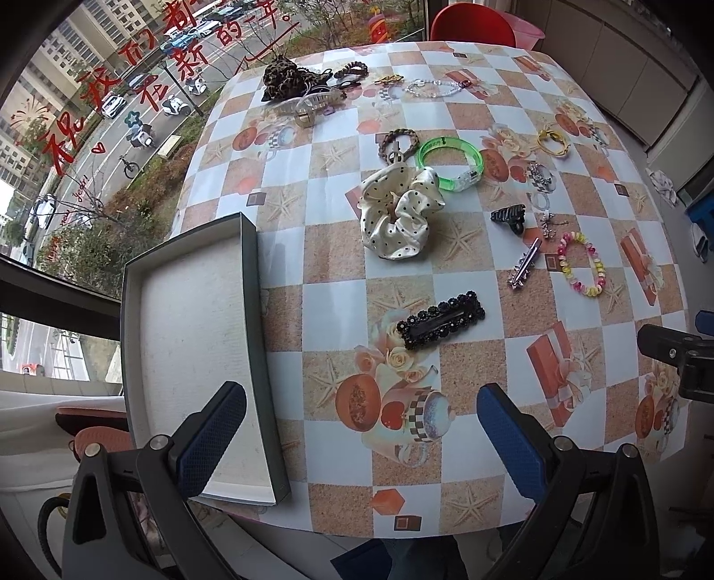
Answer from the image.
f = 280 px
Pixel x=217, y=492 vs pixel x=159, y=440: is the first one nearer the camera?
=> No
How far does the camera sit from pixel x=181, y=363? Report lengths in inches.
=> 10.7 inches
pixel x=542, y=177 or pixel x=589, y=362 nearer to camera
=> Pixel x=589, y=362
Farther one, pixel x=322, y=118 or pixel x=425, y=252?
=> Pixel x=322, y=118
For the log: distance between pixel x=589, y=362 and pixel x=159, y=440? Report lengths in inches.
=> 13.4 inches
